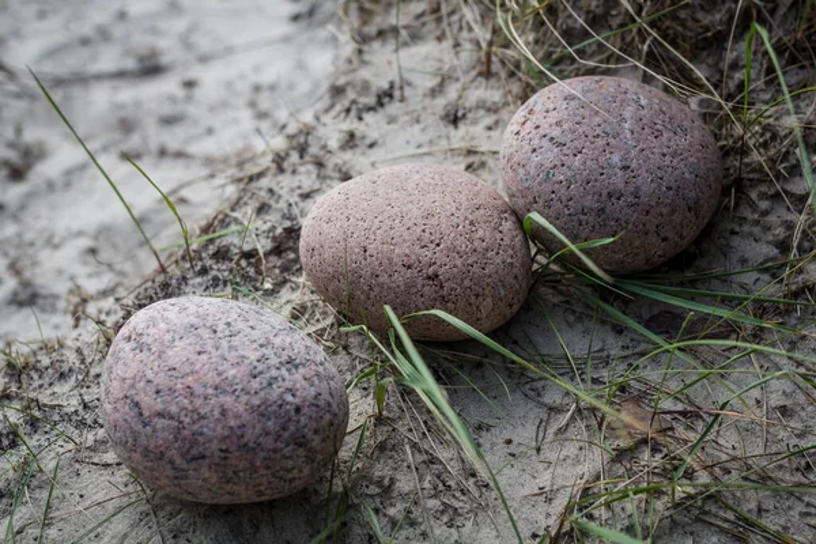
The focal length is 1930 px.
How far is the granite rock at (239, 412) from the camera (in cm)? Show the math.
Opposite edges: (100, 401), (349, 401)
Actual size ≈ 10.4 cm
Apparent size = 349 − 100 = 249 px
Distance from the camera = focal length × actual size / apparent size = 1930 × 10.4 / 249 = 80.6 cm
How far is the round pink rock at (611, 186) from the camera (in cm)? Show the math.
Opposite edges: (500, 170), (723, 170)
Actual size ≈ 10.1 cm
Apparent size = 723 − 500 = 223 px
Distance from the camera = focal length × actual size / apparent size = 1930 × 10.1 / 223 = 87.4 cm
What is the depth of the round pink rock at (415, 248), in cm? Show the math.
Opposite edges: (298, 248), (529, 248)
Actual size ≈ 10.4 cm
Apparent size = 529 − 298 = 231 px
Distance from the camera = focal length × actual size / apparent size = 1930 × 10.4 / 231 = 86.9 cm
